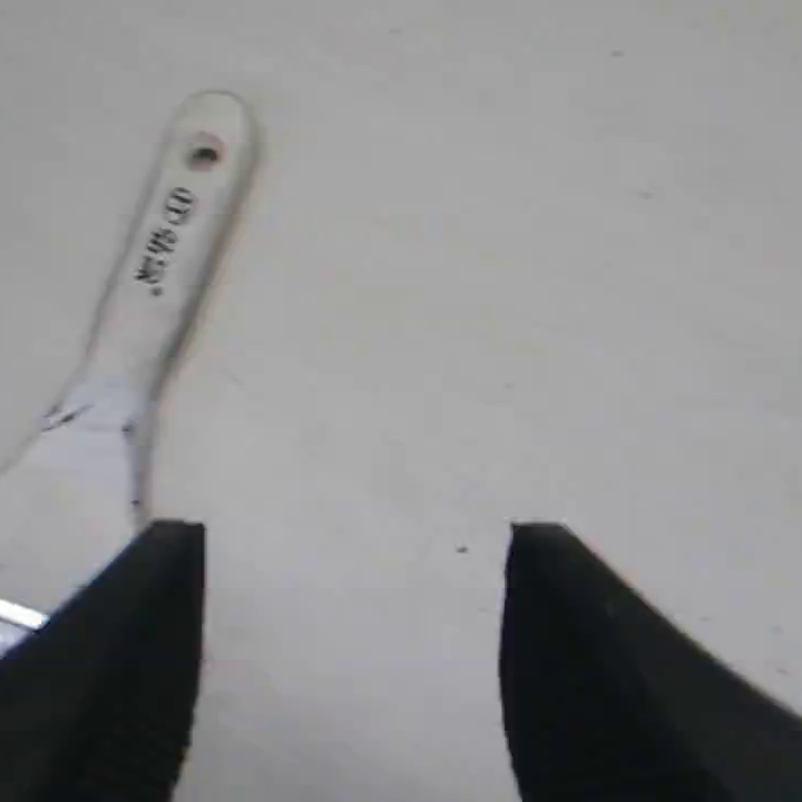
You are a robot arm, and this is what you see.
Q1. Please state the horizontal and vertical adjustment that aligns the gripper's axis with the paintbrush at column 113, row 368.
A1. Move 6.9 centimeters left and 3.6 centimeters down.

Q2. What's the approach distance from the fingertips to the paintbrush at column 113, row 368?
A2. Still 16.8 centimeters.

